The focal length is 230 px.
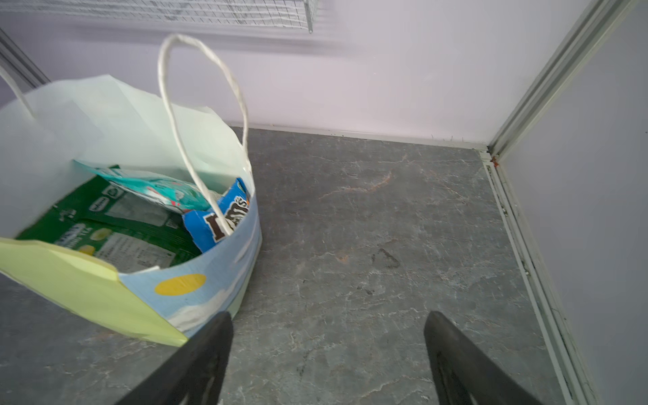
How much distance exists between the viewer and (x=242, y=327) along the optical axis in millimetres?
347

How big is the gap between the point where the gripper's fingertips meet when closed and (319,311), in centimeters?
29.0

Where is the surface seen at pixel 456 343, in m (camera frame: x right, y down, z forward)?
(0.042, 0.044, 0.073)

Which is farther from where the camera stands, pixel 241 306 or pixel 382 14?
pixel 382 14

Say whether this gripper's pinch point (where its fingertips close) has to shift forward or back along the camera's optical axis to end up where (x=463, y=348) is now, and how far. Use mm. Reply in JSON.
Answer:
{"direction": "back", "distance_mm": 24}

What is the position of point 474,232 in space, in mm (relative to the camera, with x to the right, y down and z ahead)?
(292, 66, 447)

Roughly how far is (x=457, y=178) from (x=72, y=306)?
2.104 feet

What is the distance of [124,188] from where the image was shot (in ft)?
0.814

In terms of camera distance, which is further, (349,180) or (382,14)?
(349,180)

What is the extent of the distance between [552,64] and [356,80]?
14.10 inches

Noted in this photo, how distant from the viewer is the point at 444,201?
487 millimetres

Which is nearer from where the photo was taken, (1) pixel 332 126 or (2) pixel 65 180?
(2) pixel 65 180

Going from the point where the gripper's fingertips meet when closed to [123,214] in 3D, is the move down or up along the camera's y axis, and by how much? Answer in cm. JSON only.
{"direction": "up", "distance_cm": 3.2}

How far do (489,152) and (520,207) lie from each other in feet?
0.510

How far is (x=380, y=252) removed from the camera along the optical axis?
41.8cm

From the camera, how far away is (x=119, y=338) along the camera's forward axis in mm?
337

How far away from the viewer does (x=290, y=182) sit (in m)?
0.508

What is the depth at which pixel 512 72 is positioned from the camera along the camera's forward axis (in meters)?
0.435

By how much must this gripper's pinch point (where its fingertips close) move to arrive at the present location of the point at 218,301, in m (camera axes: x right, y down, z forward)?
(-0.104, 0.043, 0.123)

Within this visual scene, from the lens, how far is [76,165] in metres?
0.246

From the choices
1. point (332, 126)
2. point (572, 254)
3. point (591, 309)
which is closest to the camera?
point (591, 309)

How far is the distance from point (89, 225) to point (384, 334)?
0.392 metres

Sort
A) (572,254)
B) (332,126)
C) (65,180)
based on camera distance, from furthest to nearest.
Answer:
1. (332,126)
2. (572,254)
3. (65,180)

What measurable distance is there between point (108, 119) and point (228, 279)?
21.8 cm

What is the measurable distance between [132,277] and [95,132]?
20.7 centimetres

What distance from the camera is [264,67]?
491 mm

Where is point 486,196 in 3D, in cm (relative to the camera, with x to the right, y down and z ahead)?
(35.2, 0.0, 49.6)
